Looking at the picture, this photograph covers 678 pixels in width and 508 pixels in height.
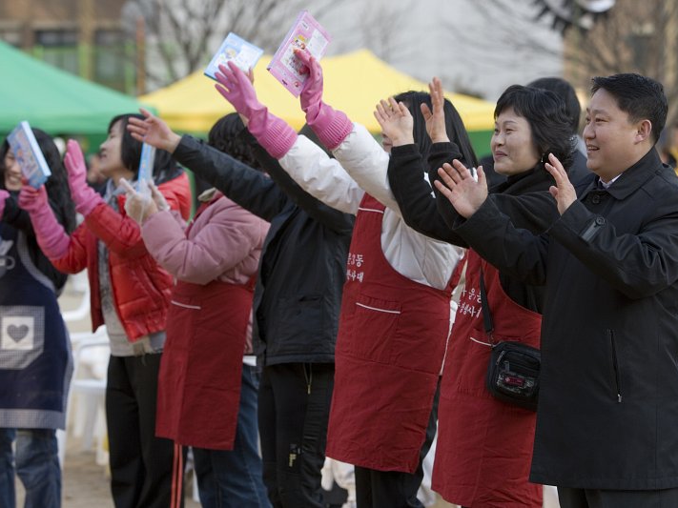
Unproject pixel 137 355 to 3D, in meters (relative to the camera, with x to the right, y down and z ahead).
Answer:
(-0.84, 0.43, 9.84)

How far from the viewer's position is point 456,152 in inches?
262

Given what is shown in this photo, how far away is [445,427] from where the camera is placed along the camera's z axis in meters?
7.03

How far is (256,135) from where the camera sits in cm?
760

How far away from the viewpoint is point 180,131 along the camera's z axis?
23.8 m

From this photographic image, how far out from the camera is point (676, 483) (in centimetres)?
588

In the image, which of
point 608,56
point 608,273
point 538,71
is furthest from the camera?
point 538,71

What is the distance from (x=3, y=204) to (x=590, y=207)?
444 centimetres

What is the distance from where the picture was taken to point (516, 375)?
21.7 ft

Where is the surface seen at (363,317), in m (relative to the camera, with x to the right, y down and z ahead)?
(0.08, 0.21, 7.69)

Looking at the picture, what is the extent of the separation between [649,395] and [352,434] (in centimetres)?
202

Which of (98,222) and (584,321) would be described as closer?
(584,321)

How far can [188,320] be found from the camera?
9409 millimetres

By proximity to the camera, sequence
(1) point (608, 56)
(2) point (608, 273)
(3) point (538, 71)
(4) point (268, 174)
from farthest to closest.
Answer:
(3) point (538, 71), (1) point (608, 56), (4) point (268, 174), (2) point (608, 273)

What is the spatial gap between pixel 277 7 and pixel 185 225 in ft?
132

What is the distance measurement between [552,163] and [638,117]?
0.32m

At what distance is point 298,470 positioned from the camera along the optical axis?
8.51 metres

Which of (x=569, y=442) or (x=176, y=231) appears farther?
(x=176, y=231)

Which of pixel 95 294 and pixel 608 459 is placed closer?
pixel 608 459

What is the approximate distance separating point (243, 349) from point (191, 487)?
3714 millimetres

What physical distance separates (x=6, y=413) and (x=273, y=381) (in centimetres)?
174

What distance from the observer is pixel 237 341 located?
9.52 meters

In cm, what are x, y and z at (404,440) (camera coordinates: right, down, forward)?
(21, 61, 764)
